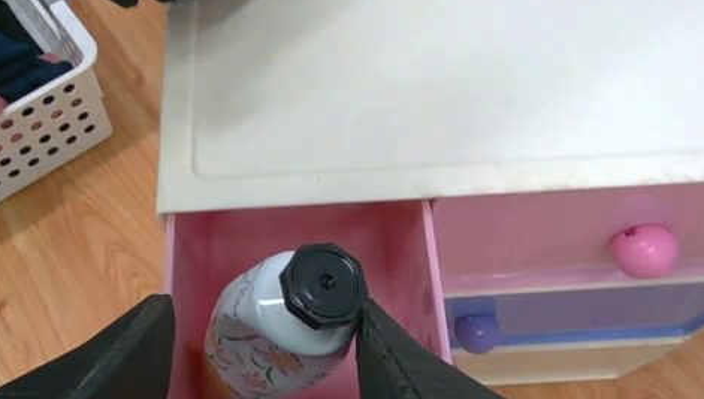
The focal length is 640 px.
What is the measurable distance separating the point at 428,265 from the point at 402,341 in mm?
62

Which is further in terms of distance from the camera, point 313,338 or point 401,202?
point 401,202

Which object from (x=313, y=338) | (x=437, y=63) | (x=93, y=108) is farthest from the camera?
(x=93, y=108)

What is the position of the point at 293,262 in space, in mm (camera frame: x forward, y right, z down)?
(131, -12, 13)

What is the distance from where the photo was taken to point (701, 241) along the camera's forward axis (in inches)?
9.13

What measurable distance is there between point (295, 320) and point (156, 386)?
1.22 inches

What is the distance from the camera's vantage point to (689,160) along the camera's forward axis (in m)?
0.187

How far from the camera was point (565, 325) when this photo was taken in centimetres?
30.8

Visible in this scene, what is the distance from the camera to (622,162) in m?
0.186

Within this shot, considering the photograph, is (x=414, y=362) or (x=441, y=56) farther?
(x=441, y=56)

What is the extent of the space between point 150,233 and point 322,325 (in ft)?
1.063

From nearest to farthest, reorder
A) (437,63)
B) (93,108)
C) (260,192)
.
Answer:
1. (260,192)
2. (437,63)
3. (93,108)

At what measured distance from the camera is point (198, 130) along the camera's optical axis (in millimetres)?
183

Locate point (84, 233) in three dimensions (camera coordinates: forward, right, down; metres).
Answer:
(0.423, -0.184, 0.023)

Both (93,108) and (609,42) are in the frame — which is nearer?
(609,42)

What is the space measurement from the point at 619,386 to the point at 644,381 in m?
0.016

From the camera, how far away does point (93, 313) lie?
396 mm

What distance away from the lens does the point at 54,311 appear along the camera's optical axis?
0.395 m

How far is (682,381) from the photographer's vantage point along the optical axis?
1.314 feet

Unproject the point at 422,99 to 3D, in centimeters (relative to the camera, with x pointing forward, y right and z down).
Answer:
(19.3, 2.0, -2.9)

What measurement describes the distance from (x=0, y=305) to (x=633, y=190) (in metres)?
0.378

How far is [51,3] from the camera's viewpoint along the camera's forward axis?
1.350 feet

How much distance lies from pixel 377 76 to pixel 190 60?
5.7 cm
